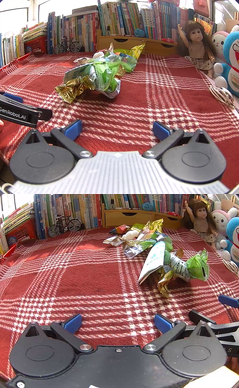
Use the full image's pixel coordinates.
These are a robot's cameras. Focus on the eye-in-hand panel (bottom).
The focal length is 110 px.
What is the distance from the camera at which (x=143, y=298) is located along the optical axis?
0.176 meters

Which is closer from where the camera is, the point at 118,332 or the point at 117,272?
the point at 118,332

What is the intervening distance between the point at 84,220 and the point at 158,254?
48.4cm

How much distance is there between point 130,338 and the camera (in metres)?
0.130

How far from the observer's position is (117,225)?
0.480 metres

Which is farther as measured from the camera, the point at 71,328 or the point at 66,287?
the point at 66,287

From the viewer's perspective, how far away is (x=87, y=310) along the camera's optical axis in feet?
0.521

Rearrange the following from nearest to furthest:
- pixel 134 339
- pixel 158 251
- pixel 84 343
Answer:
pixel 84 343
pixel 134 339
pixel 158 251

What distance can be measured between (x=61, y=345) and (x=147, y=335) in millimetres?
109

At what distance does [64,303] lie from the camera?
0.166 metres

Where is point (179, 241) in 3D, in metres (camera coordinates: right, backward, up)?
(0.239, -0.369, 0.187)

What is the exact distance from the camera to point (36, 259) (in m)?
0.274

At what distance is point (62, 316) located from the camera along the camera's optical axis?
0.490ft

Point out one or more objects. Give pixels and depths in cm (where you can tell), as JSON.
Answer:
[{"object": "model bicycle", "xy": [64, 225], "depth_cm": 45.5}, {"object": "red basket", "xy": [20, 233]}]

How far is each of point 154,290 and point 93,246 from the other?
0.221 metres

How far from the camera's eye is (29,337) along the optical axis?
0.055 m

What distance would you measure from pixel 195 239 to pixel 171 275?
0.394 m

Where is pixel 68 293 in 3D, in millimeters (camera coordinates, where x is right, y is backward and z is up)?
(-87, -181, -9)
